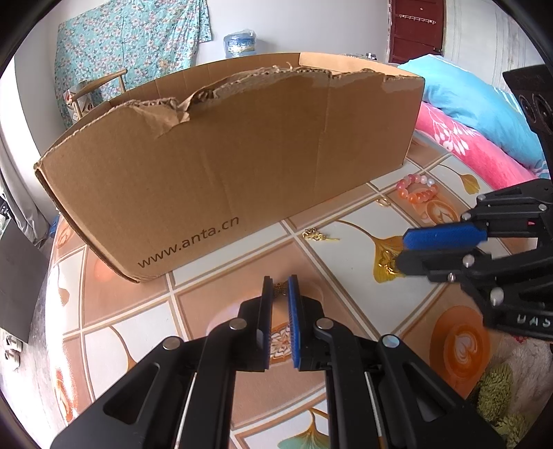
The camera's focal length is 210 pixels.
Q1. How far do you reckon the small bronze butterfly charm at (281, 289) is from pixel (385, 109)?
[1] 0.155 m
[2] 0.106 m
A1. [1] 0.155 m

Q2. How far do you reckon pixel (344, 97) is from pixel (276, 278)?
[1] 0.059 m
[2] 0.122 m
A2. [2] 0.122 m

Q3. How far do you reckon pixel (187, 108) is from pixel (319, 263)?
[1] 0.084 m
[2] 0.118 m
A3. [2] 0.118 m

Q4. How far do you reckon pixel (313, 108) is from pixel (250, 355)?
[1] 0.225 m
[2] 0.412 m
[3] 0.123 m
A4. [3] 0.123 m

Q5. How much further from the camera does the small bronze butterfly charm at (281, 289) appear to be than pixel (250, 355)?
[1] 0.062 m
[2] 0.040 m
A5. [1] 0.062 m

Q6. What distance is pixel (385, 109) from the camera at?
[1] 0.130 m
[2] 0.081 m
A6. [1] 0.130 m

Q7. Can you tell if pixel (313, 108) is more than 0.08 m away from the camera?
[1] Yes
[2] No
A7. [1] Yes

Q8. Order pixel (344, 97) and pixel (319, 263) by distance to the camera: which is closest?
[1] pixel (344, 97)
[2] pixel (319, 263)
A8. [1] pixel (344, 97)

